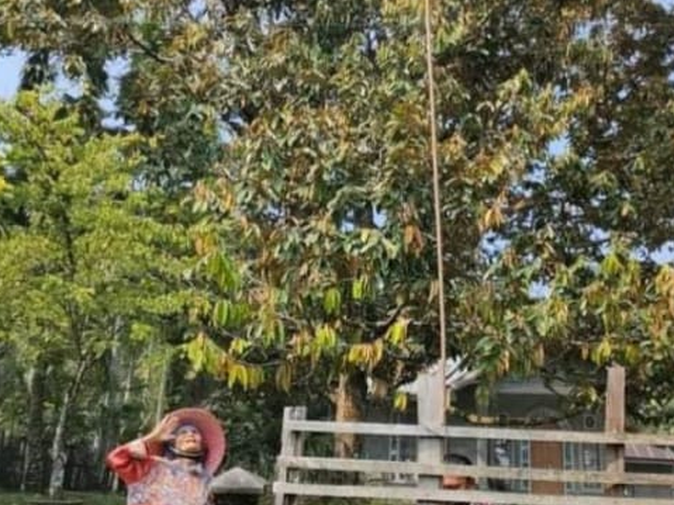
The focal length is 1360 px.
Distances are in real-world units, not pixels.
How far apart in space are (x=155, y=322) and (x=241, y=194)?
0.74 metres

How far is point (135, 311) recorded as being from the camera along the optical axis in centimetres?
601

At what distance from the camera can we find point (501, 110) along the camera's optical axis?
222 inches

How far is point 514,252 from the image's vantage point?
5.58 metres

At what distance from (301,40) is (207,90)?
46 centimetres

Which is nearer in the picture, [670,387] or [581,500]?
[581,500]

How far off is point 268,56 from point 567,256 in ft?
5.02

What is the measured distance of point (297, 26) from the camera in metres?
5.91

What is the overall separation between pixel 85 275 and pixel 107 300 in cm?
15

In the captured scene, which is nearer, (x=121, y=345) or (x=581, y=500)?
(x=581, y=500)

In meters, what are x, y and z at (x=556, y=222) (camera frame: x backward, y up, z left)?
(-5.60, 0.12, -0.91)

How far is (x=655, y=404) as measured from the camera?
222 inches

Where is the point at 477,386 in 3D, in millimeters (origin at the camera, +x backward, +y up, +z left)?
(-5711, -561, -592)

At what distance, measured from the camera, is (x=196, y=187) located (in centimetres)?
583

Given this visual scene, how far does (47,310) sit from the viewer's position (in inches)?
237

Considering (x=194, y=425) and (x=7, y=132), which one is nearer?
(x=194, y=425)

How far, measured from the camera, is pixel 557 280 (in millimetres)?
5508

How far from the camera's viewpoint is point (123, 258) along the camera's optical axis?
5.92 metres

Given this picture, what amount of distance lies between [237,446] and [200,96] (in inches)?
61.6

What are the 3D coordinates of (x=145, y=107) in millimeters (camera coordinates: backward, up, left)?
(-5969, 633, 832)

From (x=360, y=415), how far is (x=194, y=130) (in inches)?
56.2
